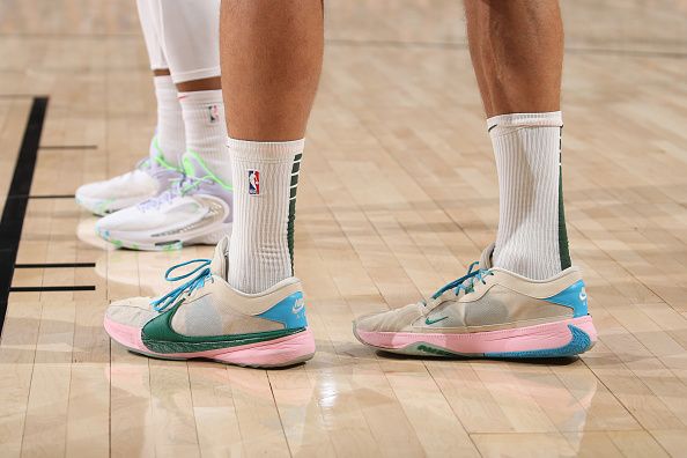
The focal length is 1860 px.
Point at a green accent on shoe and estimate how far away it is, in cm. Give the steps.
Location: (194, 344)
Opposite edges: (141, 335), (304, 330)
Apparent size = sqrt((304 - 141)**2 + (335 - 330)**2) = 163 px
Actual size ~ 21.9 cm
Depth = focal length * actual size / apparent size = 1860 * 21.9 / 163 = 249.9 cm
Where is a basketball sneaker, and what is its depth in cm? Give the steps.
Location: (489, 318)
Opposite edges: (353, 330), (586, 309)
Apparent size = sqrt((586 - 353)**2 + (330 - 309)**2) = 234 px
Actual size ~ 31.5 cm
Depth = focal length * actual size / apparent size = 1860 * 31.5 / 234 = 250.4 cm
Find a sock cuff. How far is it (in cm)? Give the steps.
Location: (526, 120)
Opposite edges: (487, 122), (562, 118)
Apparent size = sqrt((562 - 487)**2 + (122 - 118)**2) = 75 px
Actual size ~ 10.0 cm
Depth = focal length * actual size / apparent size = 1860 * 10.0 / 75 = 248.0 cm
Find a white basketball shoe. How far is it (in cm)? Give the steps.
Location: (175, 214)
Opposite edges: (105, 239), (231, 192)
Apparent size = sqrt((231 - 105)**2 + (239 - 192)**2) = 134 px
Actual size ~ 22.4 cm
Depth = focal length * actual size / apparent size = 1860 * 22.4 / 134 = 310.9 cm
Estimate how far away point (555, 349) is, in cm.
248.7
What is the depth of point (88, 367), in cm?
248.2
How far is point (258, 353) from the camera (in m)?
2.466
